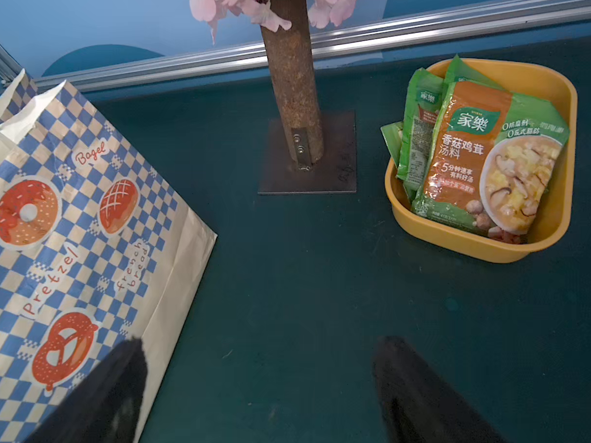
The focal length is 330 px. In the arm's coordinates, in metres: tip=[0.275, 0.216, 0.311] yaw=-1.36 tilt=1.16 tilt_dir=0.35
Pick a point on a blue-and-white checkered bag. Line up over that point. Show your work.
Blue-and-white checkered bag: pixel (27, 254)
Where the gripper would land: (343, 428)
Gap right in the picture ≈ -0.198 m
Gap up in the picture ≈ 0.087 m
Picture right, in the arm's axes = (cos(yaw), sin(yaw)) = (cos(-1.36), sin(-1.36)) = (0.209, -0.978)
Picture up, in the arm's axes = (-sin(yaw), cos(yaw)) = (0.978, 0.209)
Move = gap right × picture right + gap up × picture up = -0.198 × (0.209, -0.978) + 0.087 × (0.978, 0.209) = (0.044, 0.212) m
New position = tip + move = (0.275, 0.216) + (0.044, 0.212) = (0.319, 0.428) m
Distance to move = √(0.044² + 0.212²) = 0.217 m
Lined up before the move (within 0.02 m)? 0.217 ≥ 0.02, so no
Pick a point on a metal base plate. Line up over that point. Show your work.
Metal base plate: pixel (309, 163)
Where the gripper would land: (343, 428)
Gap right in the picture ≈ -0.001 m
Gap up in the picture ≈ 0.298 m
Picture right, in the arm's axes = (cos(yaw), sin(yaw)) = (cos(-1.36), sin(-1.36)) = (0.209, -0.978)
Picture up, in the arm's axes = (-sin(yaw), cos(yaw)) = (0.978, 0.209)
Move = gap right × picture right + gap up × picture up = -0.001 × (0.209, -0.978) + 0.298 × (0.978, 0.209) = (0.291, 0.063) m
New position = tip + move = (0.275, 0.216) + (0.291, 0.063) = (0.566, 0.279) m
Distance to move = √(0.291² + 0.063²) = 0.298 m
Lined up before the move (within 0.02 m)? 0.298 ≥ 0.02, so no
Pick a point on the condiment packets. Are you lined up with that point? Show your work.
Condiment packets: pixel (488, 158)
Where the gripper would land: (343, 428)
Gap right in the picture ≈ 0.188 m
Gap up in the picture ≈ 0.211 m
Picture right, in the arm's axes = (cos(yaw), sin(yaw)) = (cos(-1.36), sin(-1.36)) = (0.209, -0.978)
Picture up, in the arm's axes = (-sin(yaw), cos(yaw)) = (0.978, 0.209)
Move = gap right × picture right + gap up × picture up = 0.188 × (0.209, -0.978) + 0.211 × (0.978, 0.209) = (0.246, -0.140) m
New position = tip + move = (0.275, 0.216) + (0.246, -0.140) = (0.521, 0.076) m
Distance to move = √(0.246² + (-0.140)²) = 0.283 m
Lined up (within 0.02 m)? 0.283 ≥ 0.02, so no
